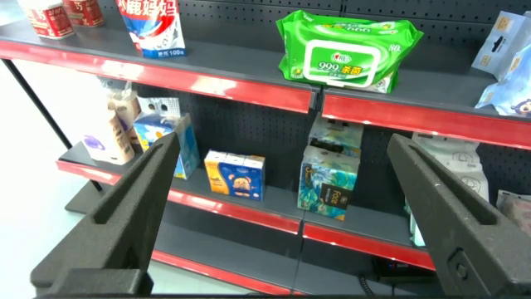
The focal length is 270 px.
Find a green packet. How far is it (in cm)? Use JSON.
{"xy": [347, 52], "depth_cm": 42.6}
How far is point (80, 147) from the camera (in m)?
0.923
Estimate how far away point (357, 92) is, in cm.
46.9
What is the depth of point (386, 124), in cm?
45.7
